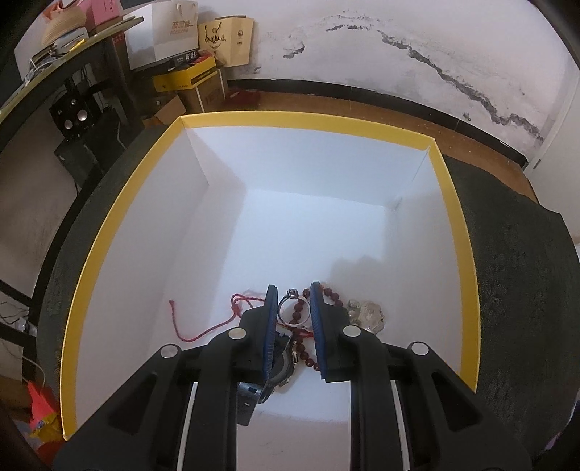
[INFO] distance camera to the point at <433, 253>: 5.8 in
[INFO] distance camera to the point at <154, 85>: 33.1 in
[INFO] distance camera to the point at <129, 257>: 5.6 in
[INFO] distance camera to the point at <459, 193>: 10.3 in
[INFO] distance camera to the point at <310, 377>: 6.3 in
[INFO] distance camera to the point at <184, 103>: 36.0 in
